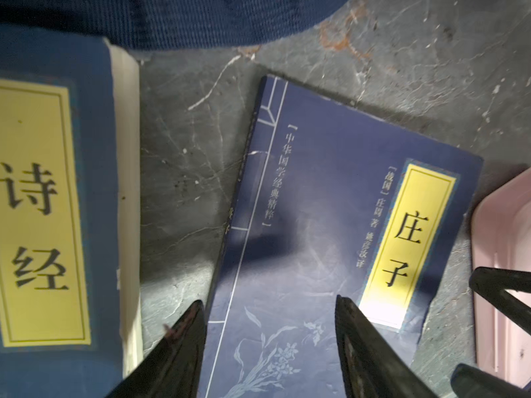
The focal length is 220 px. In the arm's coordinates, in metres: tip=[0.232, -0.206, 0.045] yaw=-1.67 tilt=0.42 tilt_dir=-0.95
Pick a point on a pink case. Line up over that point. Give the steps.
Pink case: pixel (528, 219)
Spot straight below the gripper: (255, 285)
Gap right in the picture ≈ 0.188 m
Gap up in the picture ≈ 0.021 m
Picture right, in the arm's axes = (cos(yaw), sin(yaw)) = (cos(-1.67), sin(-1.67)) = (-0.099, -0.995)
Picture up, in the arm's axes = (-sin(yaw), cos(yaw)) = (0.995, -0.099)
Move = gap right * picture right + gap up * picture up = 0.188 * (-0.099, -0.995) + 0.021 * (0.995, -0.099) = (0.002, -0.189) m
Goal = tip + move = (0.232, -0.206) + (0.002, -0.189) = (0.234, -0.395) m
Distance to move = sqrt(0.002^2 + (-0.189)^2) = 0.189 m
Lined up already (within 0.02 m)? 0.189 >= 0.02, so no
